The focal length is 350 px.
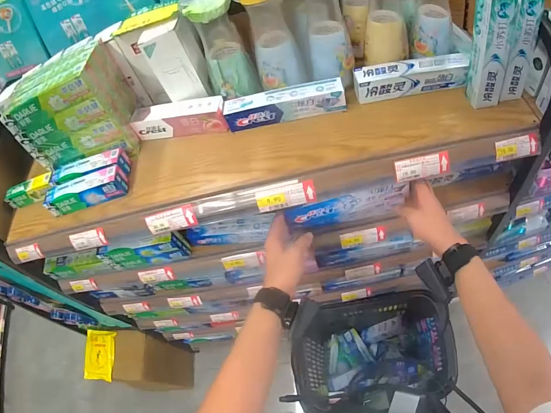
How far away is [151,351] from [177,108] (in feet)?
3.712

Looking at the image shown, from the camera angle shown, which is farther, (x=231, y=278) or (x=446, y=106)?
(x=231, y=278)

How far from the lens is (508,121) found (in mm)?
508

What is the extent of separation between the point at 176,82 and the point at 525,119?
2.126ft

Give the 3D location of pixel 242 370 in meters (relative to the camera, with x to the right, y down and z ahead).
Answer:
(-0.044, 0.206, 0.404)

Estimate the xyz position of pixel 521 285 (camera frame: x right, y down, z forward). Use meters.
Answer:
(1.128, 0.377, 1.287)

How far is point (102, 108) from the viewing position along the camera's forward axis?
55.6 centimetres

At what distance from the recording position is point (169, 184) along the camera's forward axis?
0.603 m

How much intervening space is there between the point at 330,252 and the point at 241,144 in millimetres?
343

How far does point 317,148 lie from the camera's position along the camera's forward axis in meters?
0.571

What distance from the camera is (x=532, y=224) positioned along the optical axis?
85.2 cm

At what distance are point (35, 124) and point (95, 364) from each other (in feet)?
3.486

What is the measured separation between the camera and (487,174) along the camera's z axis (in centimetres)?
67.5

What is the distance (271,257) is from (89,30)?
652 millimetres

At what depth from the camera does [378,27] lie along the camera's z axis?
53.9 centimetres

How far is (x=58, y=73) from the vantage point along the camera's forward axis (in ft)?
1.707

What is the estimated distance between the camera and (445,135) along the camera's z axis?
516 millimetres

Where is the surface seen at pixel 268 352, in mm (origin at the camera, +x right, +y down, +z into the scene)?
(-12, 197, 441)

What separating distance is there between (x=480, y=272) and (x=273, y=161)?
373 mm
